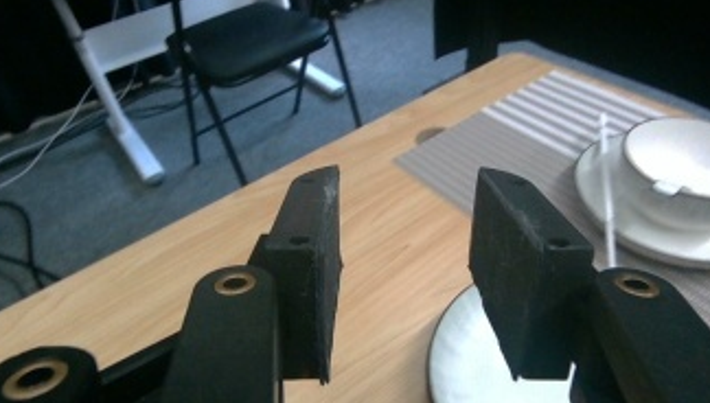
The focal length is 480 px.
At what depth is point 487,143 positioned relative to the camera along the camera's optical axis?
0.557 m

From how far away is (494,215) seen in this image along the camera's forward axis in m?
0.094

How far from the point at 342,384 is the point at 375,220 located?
0.572 feet

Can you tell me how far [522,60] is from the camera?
0.696 metres

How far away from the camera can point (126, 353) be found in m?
0.397

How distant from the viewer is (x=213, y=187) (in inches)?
59.59

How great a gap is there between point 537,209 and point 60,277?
1487 millimetres

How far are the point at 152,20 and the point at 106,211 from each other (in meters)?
0.686

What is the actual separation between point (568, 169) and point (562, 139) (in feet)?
0.184

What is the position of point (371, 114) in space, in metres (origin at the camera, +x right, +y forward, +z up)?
(0.060, 1.724, 0.314)

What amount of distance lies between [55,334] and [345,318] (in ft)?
0.834

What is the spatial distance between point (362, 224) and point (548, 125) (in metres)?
0.269

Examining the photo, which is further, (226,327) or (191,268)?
(191,268)

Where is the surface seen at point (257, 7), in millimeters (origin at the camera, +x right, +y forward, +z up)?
(-295, 1433, 587)

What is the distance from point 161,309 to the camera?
0.428 meters

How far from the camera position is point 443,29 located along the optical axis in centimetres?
159.1

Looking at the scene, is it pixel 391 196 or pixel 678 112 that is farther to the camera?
pixel 678 112

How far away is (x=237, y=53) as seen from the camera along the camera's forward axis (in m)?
1.213

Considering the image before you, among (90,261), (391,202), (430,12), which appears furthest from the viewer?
(430,12)

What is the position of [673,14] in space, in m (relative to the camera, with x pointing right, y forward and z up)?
(0.867, 1.259, 0.510)

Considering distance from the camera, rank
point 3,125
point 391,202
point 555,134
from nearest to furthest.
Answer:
point 391,202, point 555,134, point 3,125

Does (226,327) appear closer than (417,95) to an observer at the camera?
Yes

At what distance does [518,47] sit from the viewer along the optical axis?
5.797 ft
